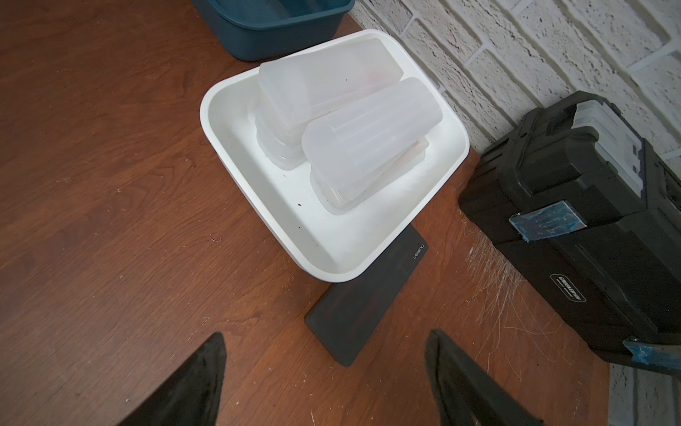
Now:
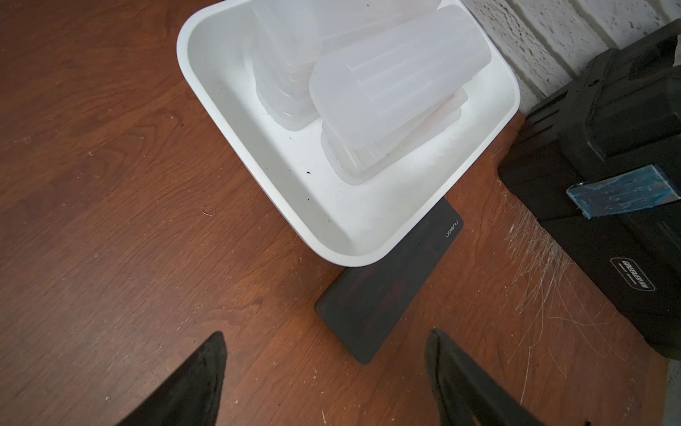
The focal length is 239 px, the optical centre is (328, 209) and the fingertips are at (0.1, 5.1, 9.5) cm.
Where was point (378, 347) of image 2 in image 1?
[357, 354]
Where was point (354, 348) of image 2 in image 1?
[337, 354]
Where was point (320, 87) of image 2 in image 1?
[310, 143]
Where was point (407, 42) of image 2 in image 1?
[376, 107]
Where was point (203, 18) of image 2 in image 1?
[221, 89]
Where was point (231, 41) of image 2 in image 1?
[239, 101]
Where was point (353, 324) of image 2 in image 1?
[337, 332]
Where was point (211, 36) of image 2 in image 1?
[226, 100]
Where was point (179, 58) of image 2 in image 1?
[202, 120]
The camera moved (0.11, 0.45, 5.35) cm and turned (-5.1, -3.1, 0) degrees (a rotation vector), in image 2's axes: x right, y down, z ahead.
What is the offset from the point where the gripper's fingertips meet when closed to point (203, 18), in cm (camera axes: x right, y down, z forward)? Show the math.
Match in image 1: (221, 89)
Lens distortion: small
Without the rotation = (221, 89) rotated by (5.1, 3.1, 0) degrees = (231, 64)
Parallax in y = 64 − 18 = 46 px
Pixels from centre = 64 − 209 = -145 px
Depth = (focal length × move down − pixels from centre × move ahead) / parallax = (239 × 0.45 − (-145) × 5.35) / 46 = (107.55 − (-775.75)) / 46 = 883.3 / 46 = 19.2 cm
Right of the camera ≈ -10.1 cm
Down from the camera ≈ -14.3 cm
From the fingertips = (right, down, depth) − fingertips = (-10.1, -14.3, 19.2) − (0.1, 5.1, 9.5) = (-10.2, -19.4, 9.7) cm
Between the fingers? no
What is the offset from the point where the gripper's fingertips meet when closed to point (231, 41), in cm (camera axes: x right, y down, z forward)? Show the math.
Match in image 1: (239, 101)
Lens distortion: small
Without the rotation = (239, 101) rotated by (5.1, 3.1, 0) degrees = (250, 77)
Parallax in y = 77 − 41 = 36 px
Pixels from centre = 77 − 209 = -132 px
Depth = (focal length × move down − pixels from centre × move ahead) / parallax = (239 × 0.45 − (-132) × 5.35) / 36 = (107.55 − (-706.2)) / 36 = 813.75 / 36 = 22.6 cm
Right of the camera ≈ -9.1 cm
Down from the camera ≈ -14.8 cm
From the fingertips = (right, down, depth) − fingertips = (-9.1, -14.8, 22.6) − (0.1, 5.1, 9.5) = (-9.2, -19.9, 13.1) cm
Between the fingers? no
